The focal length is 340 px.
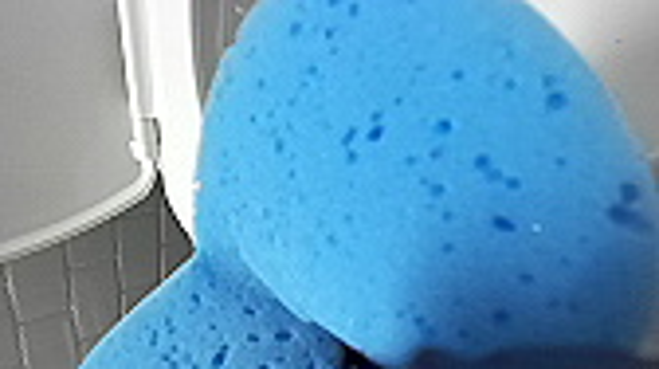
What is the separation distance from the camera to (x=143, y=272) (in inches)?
28.30

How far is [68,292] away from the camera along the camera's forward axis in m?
0.622

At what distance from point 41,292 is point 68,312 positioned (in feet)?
0.217

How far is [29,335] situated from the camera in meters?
0.596

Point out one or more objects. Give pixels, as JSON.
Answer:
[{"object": "sponge", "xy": [413, 178]}]

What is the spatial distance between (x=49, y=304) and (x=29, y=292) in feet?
0.134

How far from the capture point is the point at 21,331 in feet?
1.919

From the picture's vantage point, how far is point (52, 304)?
0.609 m

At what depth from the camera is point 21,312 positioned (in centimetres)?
57.7

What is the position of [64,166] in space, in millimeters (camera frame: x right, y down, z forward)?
(-232, -19, 309)

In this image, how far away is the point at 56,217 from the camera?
31.3cm

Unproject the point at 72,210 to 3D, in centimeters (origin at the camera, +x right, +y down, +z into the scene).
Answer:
(-23.2, 2.1, 31.9)

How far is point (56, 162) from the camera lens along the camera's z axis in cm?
30.6
